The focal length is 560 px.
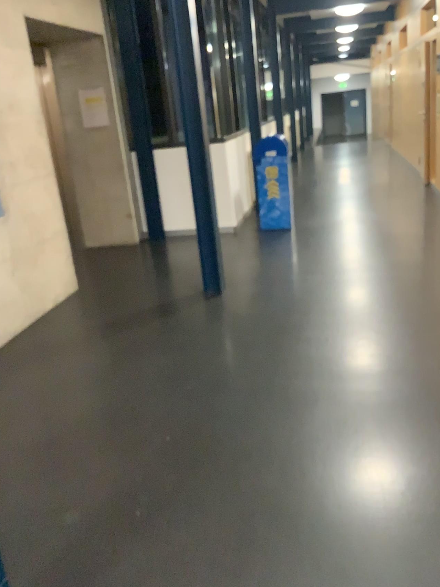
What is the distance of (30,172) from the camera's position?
14.4 ft

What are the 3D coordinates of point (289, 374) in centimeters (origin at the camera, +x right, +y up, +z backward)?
(38, -45, -310)

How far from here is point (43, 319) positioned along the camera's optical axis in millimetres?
4385

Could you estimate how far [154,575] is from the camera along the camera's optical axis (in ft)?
6.06

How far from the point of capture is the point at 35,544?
2047 millimetres

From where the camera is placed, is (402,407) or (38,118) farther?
(38,118)

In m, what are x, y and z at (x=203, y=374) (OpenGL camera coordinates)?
(-0.09, -0.47, -3.23)

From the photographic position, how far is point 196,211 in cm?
436

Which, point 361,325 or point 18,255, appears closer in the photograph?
point 361,325

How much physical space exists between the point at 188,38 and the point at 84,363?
8.03ft

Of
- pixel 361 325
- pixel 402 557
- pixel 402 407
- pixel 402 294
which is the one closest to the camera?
pixel 402 557

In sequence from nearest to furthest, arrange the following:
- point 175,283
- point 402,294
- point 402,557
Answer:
point 402,557, point 402,294, point 175,283

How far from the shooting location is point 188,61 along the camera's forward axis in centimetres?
407

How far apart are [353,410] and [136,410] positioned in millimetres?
1097

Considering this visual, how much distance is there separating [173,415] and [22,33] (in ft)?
11.0

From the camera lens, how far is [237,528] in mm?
2005

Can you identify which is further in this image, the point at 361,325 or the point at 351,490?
the point at 361,325

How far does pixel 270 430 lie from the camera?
2.59 metres

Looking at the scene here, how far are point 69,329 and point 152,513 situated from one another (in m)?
2.23

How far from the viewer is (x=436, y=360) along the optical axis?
3.03 metres

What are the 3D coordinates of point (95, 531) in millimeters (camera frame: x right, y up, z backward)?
(-460, -879, -2073)

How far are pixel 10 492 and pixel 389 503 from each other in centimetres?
154

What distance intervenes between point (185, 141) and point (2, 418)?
241cm
